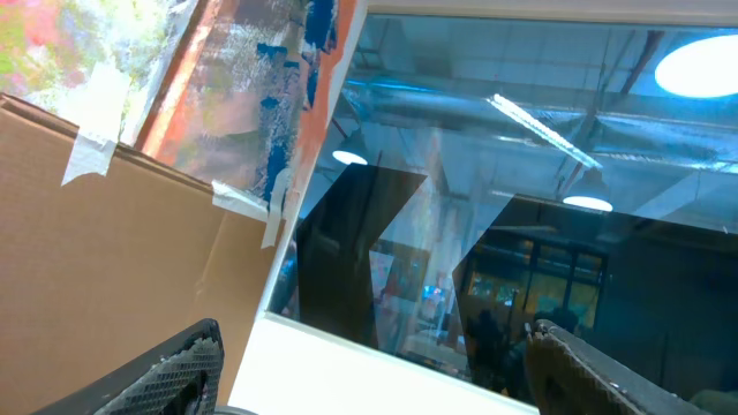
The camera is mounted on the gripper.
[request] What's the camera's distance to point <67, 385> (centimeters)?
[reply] It's 50.5 cm away.
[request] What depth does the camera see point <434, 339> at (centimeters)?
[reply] Roughly 79.9 cm from the viewpoint.
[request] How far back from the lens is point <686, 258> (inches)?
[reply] It's 28.5 in away.
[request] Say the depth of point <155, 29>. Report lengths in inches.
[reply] Point <155, 29> sits about 20.8 in away.
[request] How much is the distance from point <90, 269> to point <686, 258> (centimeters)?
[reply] roughly 102.1 cm
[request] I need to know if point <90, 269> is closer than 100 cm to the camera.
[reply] yes
